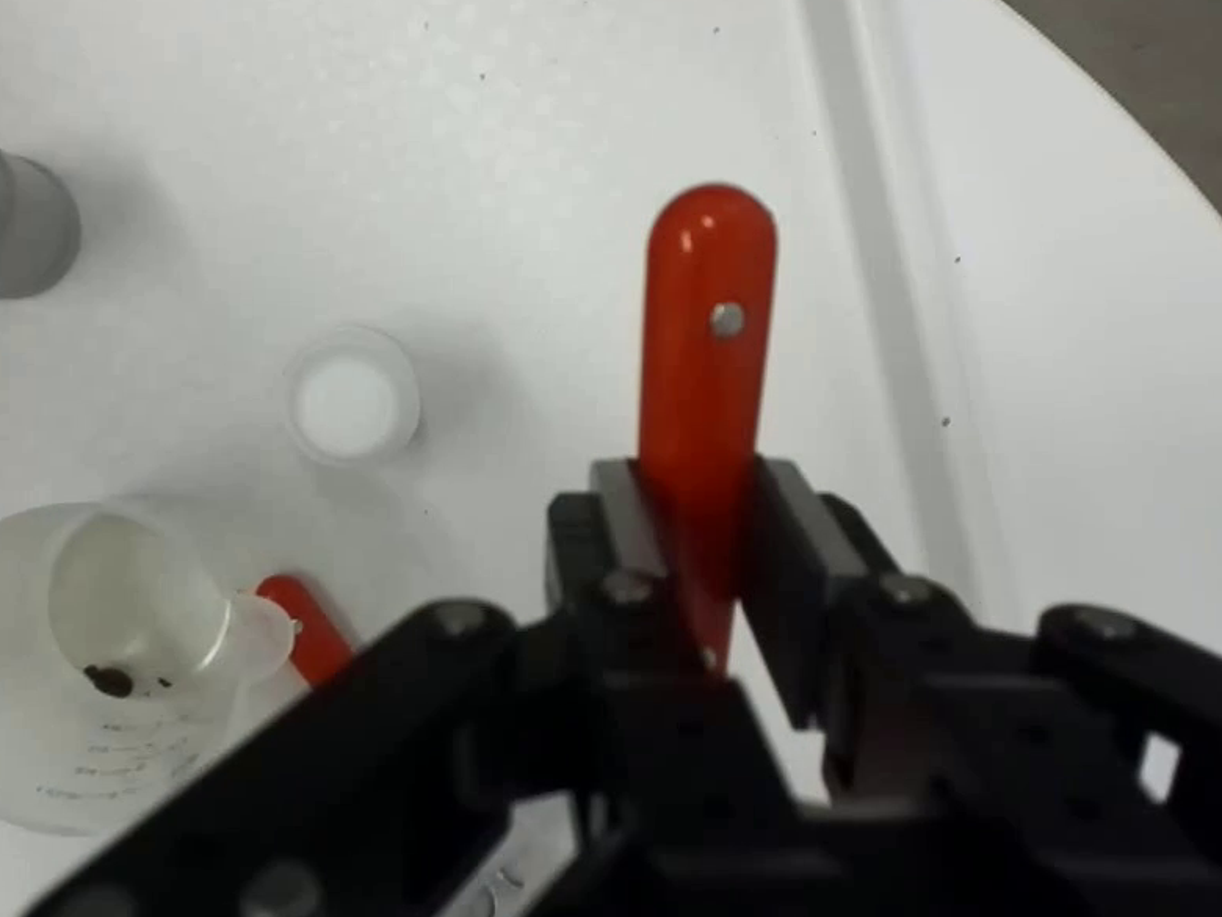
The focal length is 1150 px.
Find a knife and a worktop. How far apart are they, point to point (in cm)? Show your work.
Knife: pixel (708, 369), depth ≈ 16.0 cm
Worktop: pixel (1120, 478), depth ≈ 40.3 cm
Offset in the image plane ≈ 19.6 cm
Depth offset = 40.3 − 16.0 = 24.3 cm
Straight-line distance = √(offset in the image plane² + depth offset²) = √(19.6² + 24.3²) = 31.2 cm
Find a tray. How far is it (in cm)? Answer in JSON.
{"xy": [448, 86], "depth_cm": 37.2}
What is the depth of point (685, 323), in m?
0.158
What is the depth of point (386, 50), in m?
0.370
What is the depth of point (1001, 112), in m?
0.394
